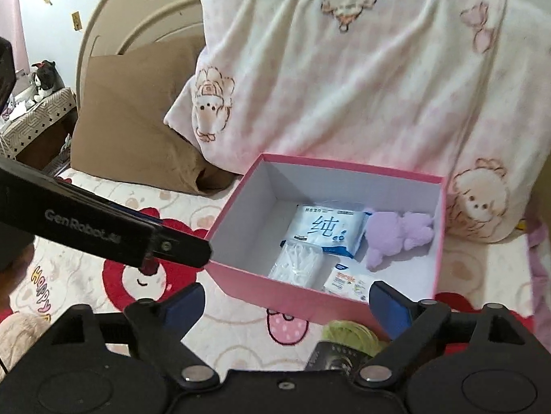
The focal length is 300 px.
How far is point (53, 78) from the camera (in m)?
1.112
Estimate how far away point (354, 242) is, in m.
0.434
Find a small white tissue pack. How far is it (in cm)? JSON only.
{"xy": [346, 282], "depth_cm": 39.5}
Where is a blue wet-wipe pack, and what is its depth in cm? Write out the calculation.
Position in the image: (324, 229)
Endpoints: (292, 219), (362, 235)
Size in the image = √((362 − 292)² + (235 − 219)²) = 72 px
Actual size ≈ 11.8 cm
Depth = focal length × actual size / size in the image = 300 × 11.8 / 72 = 49.2 cm
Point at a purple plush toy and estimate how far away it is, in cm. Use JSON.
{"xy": [395, 235], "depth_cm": 40.7}
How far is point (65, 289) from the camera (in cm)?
47.7
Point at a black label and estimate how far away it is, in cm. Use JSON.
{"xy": [330, 357], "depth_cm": 29.0}
